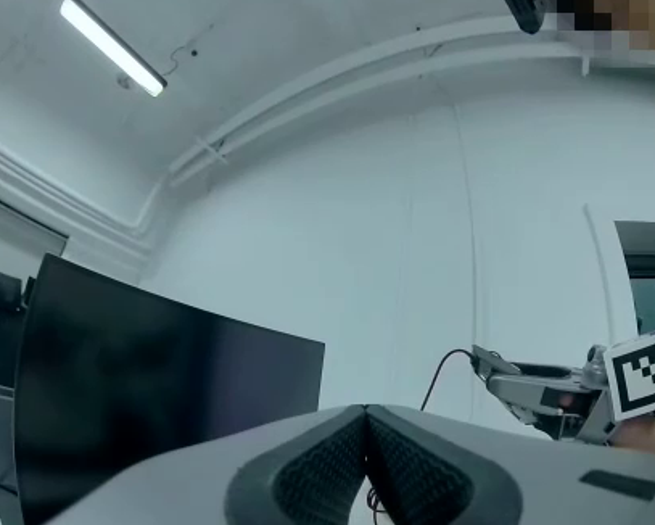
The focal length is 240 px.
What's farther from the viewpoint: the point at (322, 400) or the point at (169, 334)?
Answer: The point at (322, 400).
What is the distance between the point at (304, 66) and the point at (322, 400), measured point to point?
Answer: Approx. 102.6 inches.
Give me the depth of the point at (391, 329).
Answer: Approx. 38.1 inches.
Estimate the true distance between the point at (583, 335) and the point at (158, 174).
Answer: Approx. 159.3 inches.
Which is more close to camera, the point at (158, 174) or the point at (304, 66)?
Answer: The point at (304, 66).
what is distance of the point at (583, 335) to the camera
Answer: Approx. 21.1 inches.
